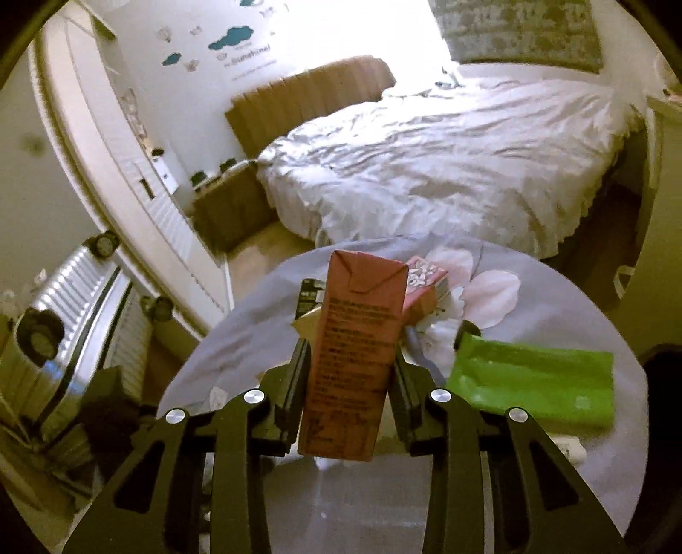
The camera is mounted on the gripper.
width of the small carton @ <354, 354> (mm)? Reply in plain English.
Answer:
roughly 32 mm
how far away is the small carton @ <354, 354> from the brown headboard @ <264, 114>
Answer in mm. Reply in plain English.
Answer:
roughly 2305 mm
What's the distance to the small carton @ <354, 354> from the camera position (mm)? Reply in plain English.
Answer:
It's 101 mm away.
